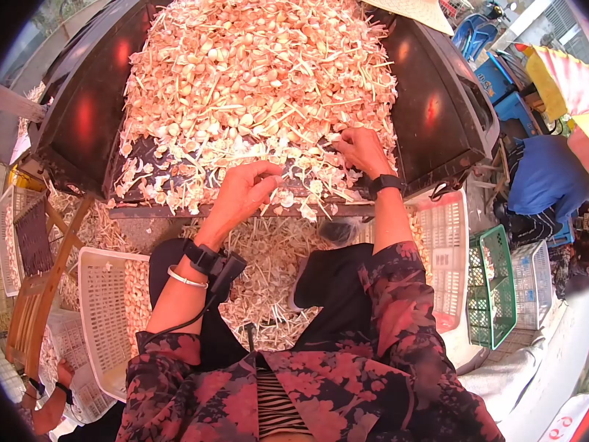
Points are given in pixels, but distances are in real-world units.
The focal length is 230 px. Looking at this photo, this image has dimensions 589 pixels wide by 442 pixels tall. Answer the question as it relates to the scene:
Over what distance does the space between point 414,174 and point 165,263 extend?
0.464 m

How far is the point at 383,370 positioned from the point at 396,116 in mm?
485

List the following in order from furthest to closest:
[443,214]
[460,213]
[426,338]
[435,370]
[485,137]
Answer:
1. [443,214]
2. [460,213]
3. [485,137]
4. [426,338]
5. [435,370]

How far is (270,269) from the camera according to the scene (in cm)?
70.0

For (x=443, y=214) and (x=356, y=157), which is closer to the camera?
(x=356, y=157)

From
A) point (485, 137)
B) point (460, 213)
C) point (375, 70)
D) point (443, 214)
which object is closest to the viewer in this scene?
point (485, 137)

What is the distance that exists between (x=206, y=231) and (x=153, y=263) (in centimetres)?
12.5

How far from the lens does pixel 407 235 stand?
32.0 centimetres

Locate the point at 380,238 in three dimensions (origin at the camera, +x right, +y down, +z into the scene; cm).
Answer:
(13.4, 2.8, 33.9)

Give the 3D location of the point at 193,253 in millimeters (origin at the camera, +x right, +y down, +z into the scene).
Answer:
(-137, 42, 282)

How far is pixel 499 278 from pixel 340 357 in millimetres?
1151

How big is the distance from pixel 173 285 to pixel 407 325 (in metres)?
0.313

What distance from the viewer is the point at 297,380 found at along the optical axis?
216mm

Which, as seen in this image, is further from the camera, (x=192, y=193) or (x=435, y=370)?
(x=192, y=193)

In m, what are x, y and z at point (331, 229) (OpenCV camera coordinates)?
(0.108, 0.025, 0.656)

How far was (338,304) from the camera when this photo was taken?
1.229 ft

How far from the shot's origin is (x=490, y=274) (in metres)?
0.816

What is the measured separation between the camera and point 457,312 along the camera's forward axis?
0.549 meters

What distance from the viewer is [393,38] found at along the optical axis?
37.7 cm

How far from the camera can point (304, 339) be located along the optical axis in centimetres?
39.1

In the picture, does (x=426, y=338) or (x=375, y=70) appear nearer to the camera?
(x=426, y=338)

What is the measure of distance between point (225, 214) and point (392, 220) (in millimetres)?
246

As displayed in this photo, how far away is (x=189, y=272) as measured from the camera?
0.899 ft
